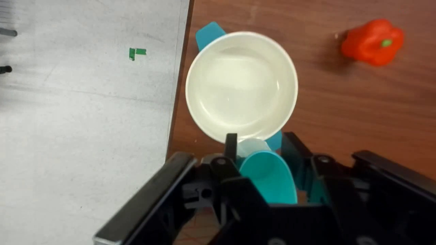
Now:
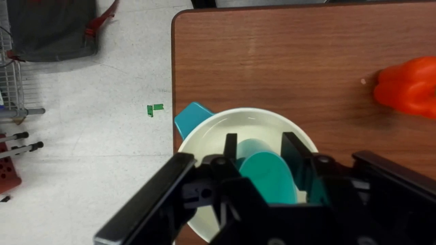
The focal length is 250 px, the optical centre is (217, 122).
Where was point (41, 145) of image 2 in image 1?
[10, 69]
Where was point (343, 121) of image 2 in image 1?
[316, 63]
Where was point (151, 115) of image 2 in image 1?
[132, 59]
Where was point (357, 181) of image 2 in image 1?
on the gripper
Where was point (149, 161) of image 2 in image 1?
[124, 104]
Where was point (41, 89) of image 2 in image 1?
[14, 9]
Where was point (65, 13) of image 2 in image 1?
out of view
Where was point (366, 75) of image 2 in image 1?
[339, 31]
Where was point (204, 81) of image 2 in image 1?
[217, 12]
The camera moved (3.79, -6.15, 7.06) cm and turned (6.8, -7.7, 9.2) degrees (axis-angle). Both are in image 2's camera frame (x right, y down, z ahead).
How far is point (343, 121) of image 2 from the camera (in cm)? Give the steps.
Same point in image 1: (316, 63)
Lens distortion: small
Corrected for the turn = (316, 63) rotated by (-6.8, 7.7, -9.2) degrees = (345, 73)
Shift in y = 73 - 121 = -48 px
Pixels from centre = 73 - 122 = -49 px
Depth = (focal length * move down - pixels from centre * move ahead) / shift = (250 * (-6.15) - (-49) * 7.06) / (-48) = (-1537.5 - (-345.94)) / (-48) = -1191.56 / (-48) = 24.8 cm
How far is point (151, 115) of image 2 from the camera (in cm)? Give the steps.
Same point in image 1: (132, 59)
Lens distortion: small
Corrected for the turn = (132, 59) rotated by (-6.8, 7.7, -9.2) degrees = (163, 102)
Shift in y = 102 - 115 = -13 px
Pixels from centre = 102 - 122 = -20 px
Depth = (focal length * move down - pixels from centre * move ahead) / shift = (250 * (-6.15) - (-20) * 7.06) / (-13) = (-1537.5 - (-141.2)) / (-13) = -1396.3 / (-13) = 107.4 cm
